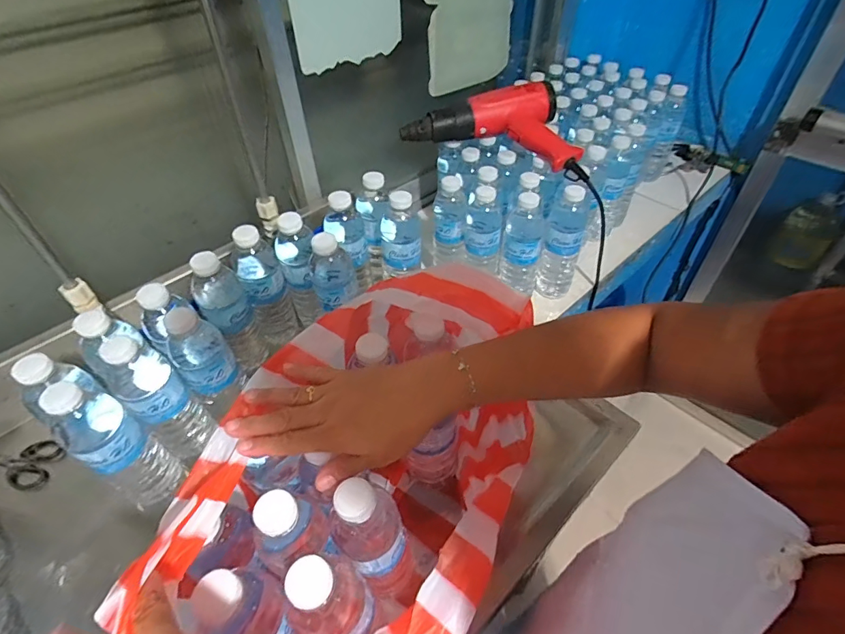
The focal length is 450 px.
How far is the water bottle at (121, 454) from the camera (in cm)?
48.4
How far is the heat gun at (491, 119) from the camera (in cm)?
76.1
